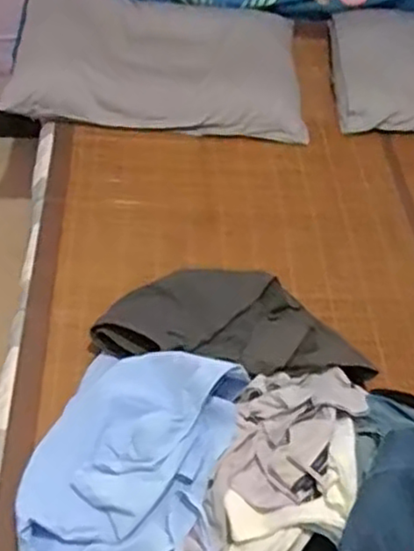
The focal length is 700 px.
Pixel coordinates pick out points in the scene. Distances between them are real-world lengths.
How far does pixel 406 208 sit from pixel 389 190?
0.06m

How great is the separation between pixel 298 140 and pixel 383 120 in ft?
0.67

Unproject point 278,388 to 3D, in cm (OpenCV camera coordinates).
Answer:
(10.7, 17.0, 104.8)

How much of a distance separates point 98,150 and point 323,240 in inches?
20.86

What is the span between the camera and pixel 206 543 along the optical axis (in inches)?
36.23

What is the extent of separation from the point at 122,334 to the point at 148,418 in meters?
0.18

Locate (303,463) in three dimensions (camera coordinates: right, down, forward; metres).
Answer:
(0.124, 0.243, 0.900)

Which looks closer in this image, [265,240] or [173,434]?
[173,434]

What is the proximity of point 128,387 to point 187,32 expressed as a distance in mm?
1104

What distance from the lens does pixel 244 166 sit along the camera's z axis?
159.2 centimetres

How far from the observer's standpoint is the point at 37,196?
1381 millimetres

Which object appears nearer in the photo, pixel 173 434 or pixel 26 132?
pixel 173 434

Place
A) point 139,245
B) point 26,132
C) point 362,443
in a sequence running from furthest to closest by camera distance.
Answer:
point 26,132 > point 139,245 > point 362,443

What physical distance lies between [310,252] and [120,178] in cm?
43.4

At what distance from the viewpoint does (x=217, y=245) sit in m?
1.44

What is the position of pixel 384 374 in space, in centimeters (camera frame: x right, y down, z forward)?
(30.5, 17.1, 121.6)

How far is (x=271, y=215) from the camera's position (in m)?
1.50

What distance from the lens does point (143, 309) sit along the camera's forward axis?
1.14 metres

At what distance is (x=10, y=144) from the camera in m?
2.14

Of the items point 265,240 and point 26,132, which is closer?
point 265,240

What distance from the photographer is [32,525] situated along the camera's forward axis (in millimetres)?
883

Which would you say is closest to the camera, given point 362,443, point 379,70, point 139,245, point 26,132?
point 362,443

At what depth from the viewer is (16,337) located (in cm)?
113.9
